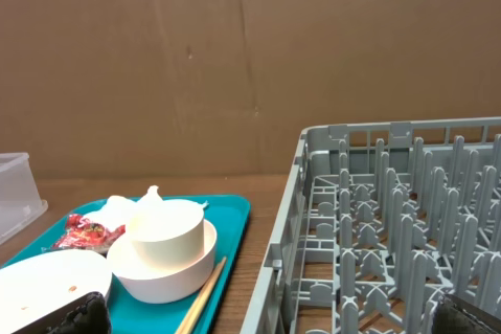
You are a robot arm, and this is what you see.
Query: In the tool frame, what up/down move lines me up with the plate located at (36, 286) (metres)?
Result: Down: 0.198 m
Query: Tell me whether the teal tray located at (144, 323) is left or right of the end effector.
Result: Left
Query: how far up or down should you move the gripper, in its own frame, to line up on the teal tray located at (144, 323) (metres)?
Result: Down: 0.190 m
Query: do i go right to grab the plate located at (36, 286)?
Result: No
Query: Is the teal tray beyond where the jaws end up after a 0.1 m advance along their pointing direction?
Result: Yes
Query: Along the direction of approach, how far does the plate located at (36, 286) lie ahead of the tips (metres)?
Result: Around 0.236 m
